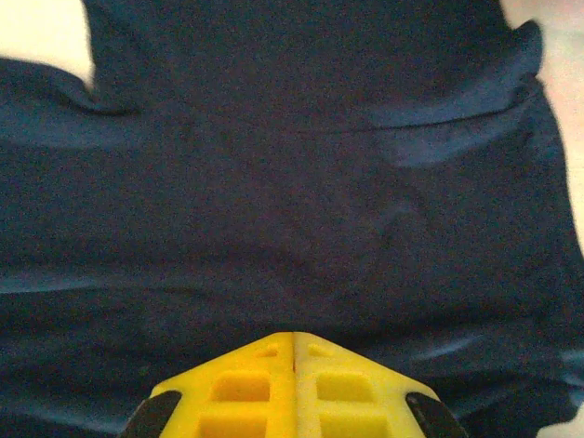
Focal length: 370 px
The camera sees the surface at [282, 265] at a depth of nineteen centimetres.
The distance separating the surface at [282, 265] and the surface at [118, 218] is roughly eight centimetres.
When the surface at [349, 373] and the surface at [466, 208] are compared by camera distance, the farther is the surface at [466, 208].
The depth of the surface at [118, 218] is eighteen centimetres.
The surface at [474, 76] and the surface at [349, 373] sit about sixteen centimetres from each other.
The surface at [75, 268] has a depth from the camera of eighteen centimetres.
The surface at [491, 190] sits eighteen centimetres from the camera.
Looking through the camera, the surface at [474, 76] is about eighteen centimetres away.
